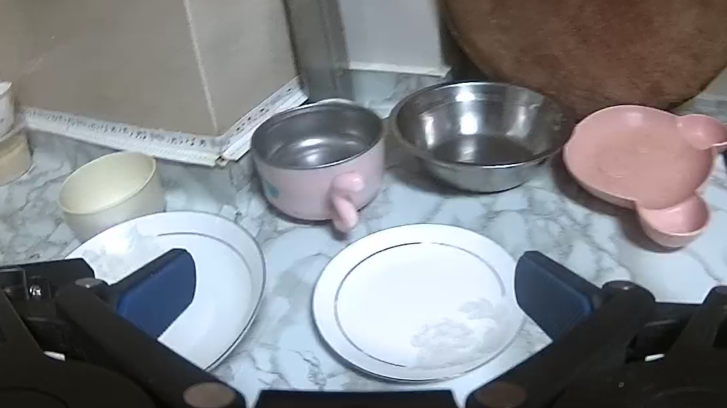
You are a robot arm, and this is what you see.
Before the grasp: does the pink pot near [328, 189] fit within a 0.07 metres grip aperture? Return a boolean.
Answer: false
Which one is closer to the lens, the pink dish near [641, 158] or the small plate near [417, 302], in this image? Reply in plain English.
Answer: Pretty sure it's the small plate.
